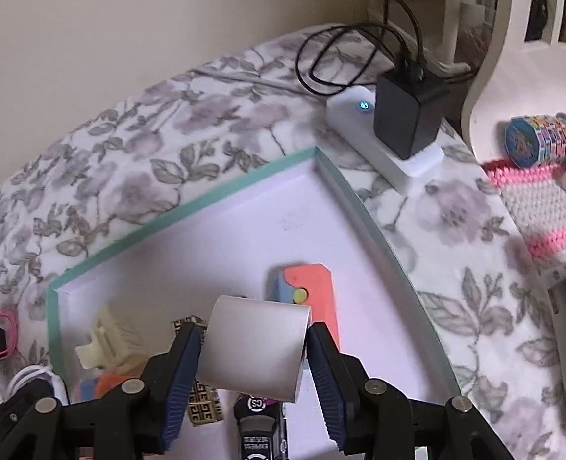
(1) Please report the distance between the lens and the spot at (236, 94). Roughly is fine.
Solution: Looks like 34 centimetres.
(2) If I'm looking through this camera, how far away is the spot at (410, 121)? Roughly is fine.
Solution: The camera is 19 centimetres from the spot at (410, 121).
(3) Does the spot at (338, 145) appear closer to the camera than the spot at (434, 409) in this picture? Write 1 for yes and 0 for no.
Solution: 0
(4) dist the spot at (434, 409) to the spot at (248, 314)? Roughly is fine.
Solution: Around 8 centimetres.
